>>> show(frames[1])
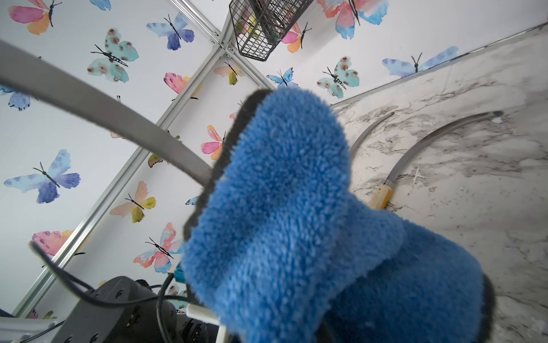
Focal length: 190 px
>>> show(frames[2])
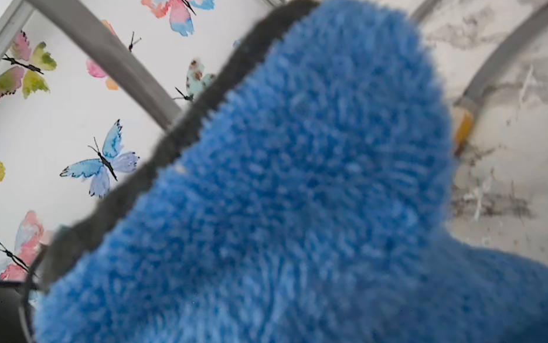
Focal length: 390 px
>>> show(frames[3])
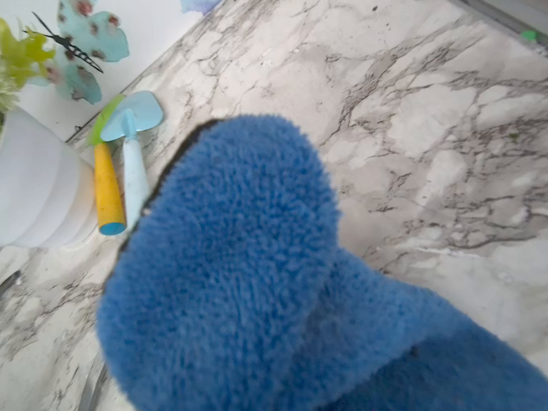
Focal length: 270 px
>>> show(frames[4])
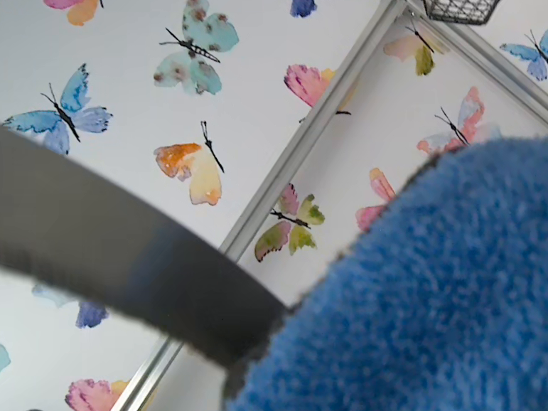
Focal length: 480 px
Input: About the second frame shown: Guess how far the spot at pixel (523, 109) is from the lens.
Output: The depth of the spot at pixel (523, 109) is 12.5 inches.
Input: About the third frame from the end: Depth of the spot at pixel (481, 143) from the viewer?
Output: The spot at pixel (481, 143) has a depth from the camera of 12.9 inches.
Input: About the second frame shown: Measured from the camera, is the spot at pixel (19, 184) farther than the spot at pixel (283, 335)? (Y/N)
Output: Y
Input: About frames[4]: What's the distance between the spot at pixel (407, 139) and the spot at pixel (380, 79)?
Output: The segment joining the spot at pixel (407, 139) and the spot at pixel (380, 79) has a length of 4.0 inches.
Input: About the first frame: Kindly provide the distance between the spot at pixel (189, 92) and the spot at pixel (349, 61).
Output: Between the spot at pixel (189, 92) and the spot at pixel (349, 61), the distance is 19.7 inches.
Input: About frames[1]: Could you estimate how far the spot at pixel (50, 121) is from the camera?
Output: Along the camera's viewing axis, the spot at pixel (50, 121) is 20.6 inches out.
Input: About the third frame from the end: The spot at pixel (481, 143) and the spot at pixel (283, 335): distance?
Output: The distance of the spot at pixel (481, 143) from the spot at pixel (283, 335) is about 12.6 inches.
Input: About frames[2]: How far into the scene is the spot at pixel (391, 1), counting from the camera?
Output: The estimated depth of the spot at pixel (391, 1) from the camera is 20.1 inches.
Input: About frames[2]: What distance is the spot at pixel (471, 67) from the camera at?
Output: From where the picture was taken, the spot at pixel (471, 67) is about 14.6 inches away.
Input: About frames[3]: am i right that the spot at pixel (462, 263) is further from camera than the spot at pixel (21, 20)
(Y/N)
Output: N
